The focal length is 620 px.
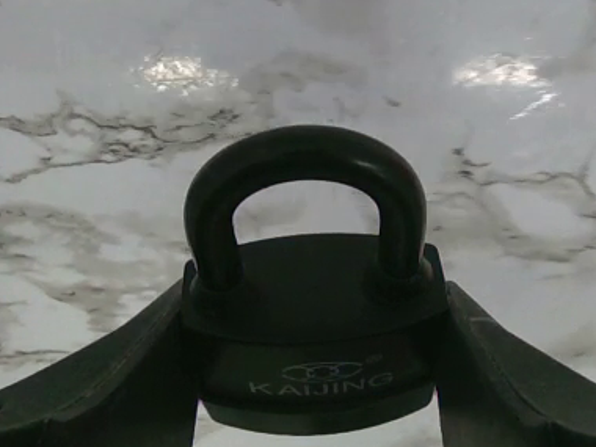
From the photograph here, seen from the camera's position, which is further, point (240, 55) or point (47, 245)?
point (47, 245)

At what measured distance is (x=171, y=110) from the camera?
21.5 centimetres

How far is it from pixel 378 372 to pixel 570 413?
0.056 m

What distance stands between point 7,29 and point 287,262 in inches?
5.35

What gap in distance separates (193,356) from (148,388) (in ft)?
0.085

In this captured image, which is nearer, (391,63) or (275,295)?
(275,295)

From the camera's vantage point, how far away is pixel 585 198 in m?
0.241

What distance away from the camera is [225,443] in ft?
1.032

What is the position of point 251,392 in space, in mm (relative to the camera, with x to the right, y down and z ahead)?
(-9, 35, 128)

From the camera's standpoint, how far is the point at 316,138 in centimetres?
9.1

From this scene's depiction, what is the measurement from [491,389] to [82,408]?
0.053 m

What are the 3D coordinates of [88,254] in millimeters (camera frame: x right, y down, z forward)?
(-82, 12, 248)

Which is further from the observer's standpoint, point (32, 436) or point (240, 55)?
point (240, 55)

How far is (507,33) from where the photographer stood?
0.665 ft

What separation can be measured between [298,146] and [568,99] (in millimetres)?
163

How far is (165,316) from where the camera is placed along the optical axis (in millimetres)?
119

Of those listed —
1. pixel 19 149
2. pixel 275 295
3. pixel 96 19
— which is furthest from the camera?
pixel 19 149

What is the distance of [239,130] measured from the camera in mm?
220

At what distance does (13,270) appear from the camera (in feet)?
0.822

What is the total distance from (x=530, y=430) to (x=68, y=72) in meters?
0.188

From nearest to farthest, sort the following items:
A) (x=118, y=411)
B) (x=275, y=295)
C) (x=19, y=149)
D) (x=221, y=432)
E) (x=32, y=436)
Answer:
1. (x=32, y=436)
2. (x=118, y=411)
3. (x=275, y=295)
4. (x=19, y=149)
5. (x=221, y=432)

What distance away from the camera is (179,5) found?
0.643ft

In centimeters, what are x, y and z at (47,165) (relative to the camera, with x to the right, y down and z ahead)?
(-8.9, -2.1, 22.5)
